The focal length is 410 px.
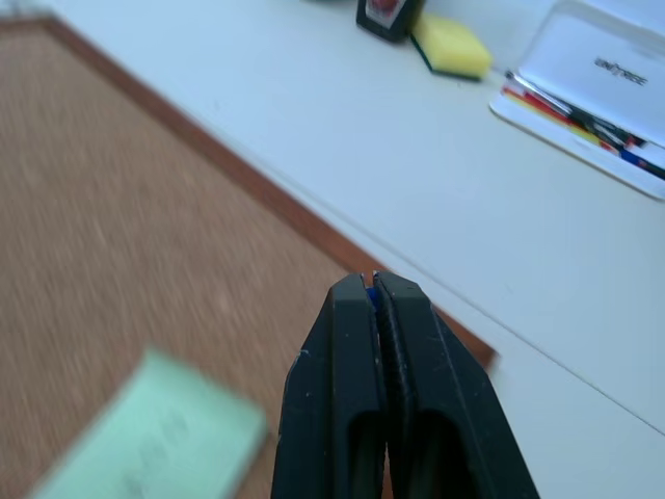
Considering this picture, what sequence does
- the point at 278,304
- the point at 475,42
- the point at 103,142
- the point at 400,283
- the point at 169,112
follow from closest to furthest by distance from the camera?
the point at 400,283 → the point at 278,304 → the point at 103,142 → the point at 169,112 → the point at 475,42

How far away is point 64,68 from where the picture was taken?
0.271 m

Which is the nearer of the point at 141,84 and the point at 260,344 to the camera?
the point at 260,344

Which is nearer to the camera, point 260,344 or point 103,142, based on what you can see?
point 260,344

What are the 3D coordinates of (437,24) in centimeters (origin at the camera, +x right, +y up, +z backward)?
(13.2, 26.9, -48.2)

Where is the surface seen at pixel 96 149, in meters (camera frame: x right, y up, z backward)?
(-0.130, 0.057, -0.229)

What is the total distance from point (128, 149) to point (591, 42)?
0.489m

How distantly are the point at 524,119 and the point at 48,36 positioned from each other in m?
0.434

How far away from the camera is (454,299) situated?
0.789 ft

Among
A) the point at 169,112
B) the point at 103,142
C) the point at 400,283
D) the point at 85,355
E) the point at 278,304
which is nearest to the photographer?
the point at 400,283

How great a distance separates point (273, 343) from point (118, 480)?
0.074m

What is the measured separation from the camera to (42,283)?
0.554 feet

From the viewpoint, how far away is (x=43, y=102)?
24.2cm

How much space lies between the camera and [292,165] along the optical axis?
0.280 m

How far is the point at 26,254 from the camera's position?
0.176 metres

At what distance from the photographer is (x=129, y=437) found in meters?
0.141

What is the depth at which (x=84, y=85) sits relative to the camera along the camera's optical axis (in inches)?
10.41

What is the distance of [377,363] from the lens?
66mm

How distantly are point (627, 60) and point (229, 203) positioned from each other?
47.2 centimetres

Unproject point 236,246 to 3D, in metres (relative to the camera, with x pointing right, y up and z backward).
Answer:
(-0.046, 0.002, -0.209)

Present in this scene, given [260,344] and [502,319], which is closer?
[260,344]

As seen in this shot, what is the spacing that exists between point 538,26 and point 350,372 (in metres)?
0.565

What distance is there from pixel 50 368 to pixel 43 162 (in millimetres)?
119
